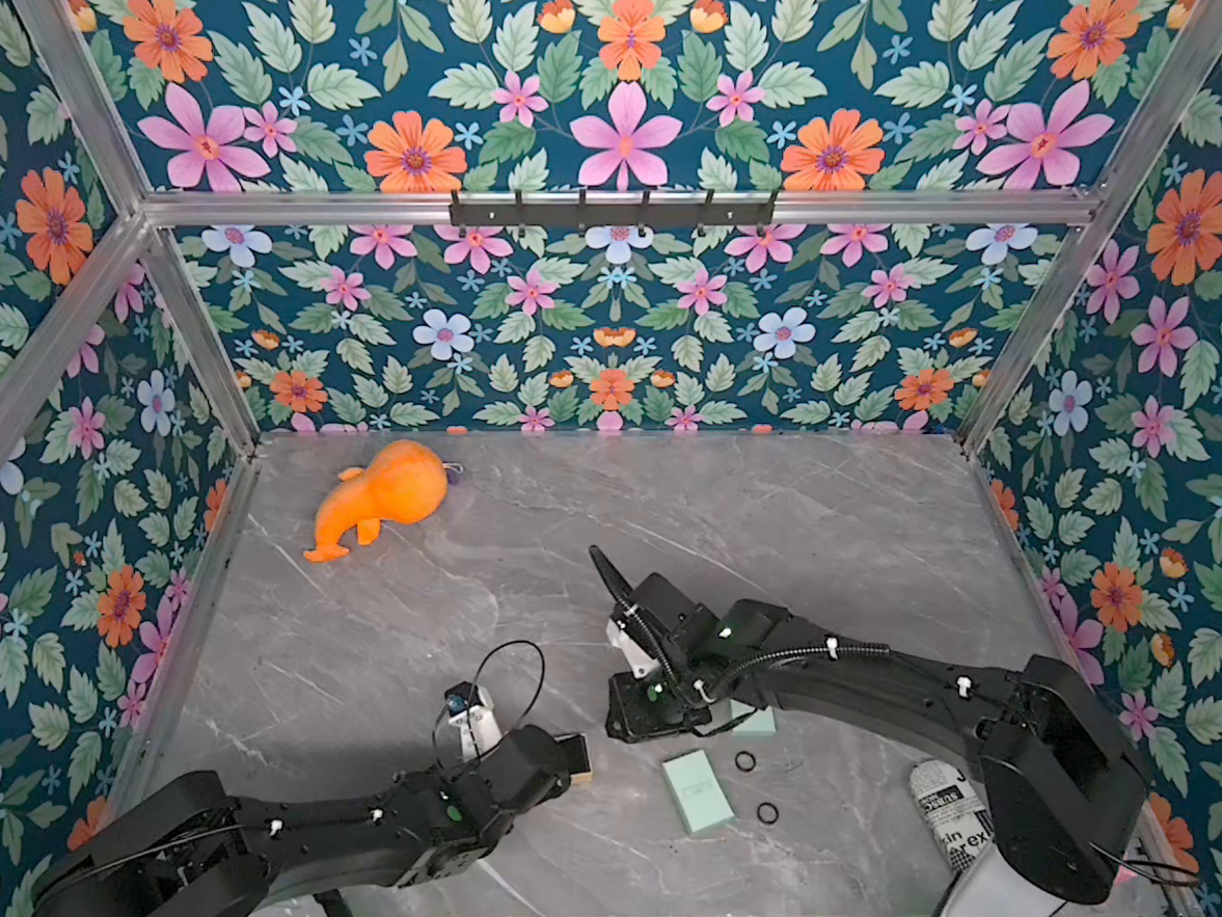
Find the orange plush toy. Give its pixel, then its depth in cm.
(406, 482), 108.3 cm
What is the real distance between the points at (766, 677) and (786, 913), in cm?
37.6
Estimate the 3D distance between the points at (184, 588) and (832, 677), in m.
0.927
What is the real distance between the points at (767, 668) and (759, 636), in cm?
3.5
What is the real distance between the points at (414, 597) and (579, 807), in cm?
36.0
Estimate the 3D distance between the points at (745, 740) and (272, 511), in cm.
74.5
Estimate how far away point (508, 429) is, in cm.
125.7
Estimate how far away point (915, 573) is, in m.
1.072
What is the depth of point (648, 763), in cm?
89.6
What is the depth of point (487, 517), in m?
1.133
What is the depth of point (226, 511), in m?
1.200
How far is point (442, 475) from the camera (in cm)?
110.5
